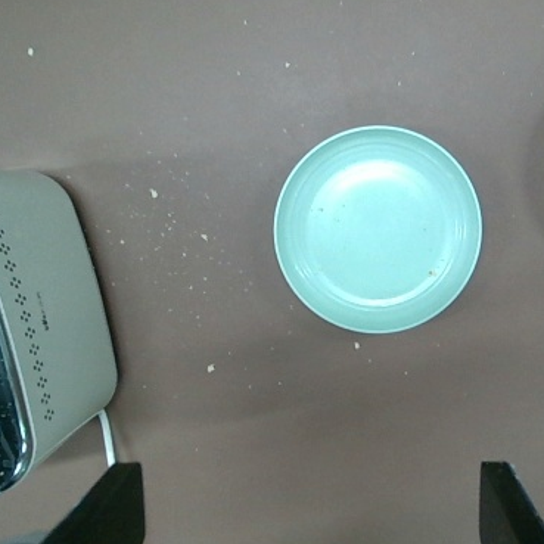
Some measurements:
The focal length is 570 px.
How far left or right should I steer the arm to line up with the toaster?
About 23.4 cm left.
how far in front of the tool tip is the pale green plate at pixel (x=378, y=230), along the approach
Approximately 40.3 cm.
From what the wrist cam shows, up or down to be dead-on the pale green plate?
The gripper should go up.
How much more forward travel do the fingers need to be level with the toaster?
The toaster: 28.8 cm.
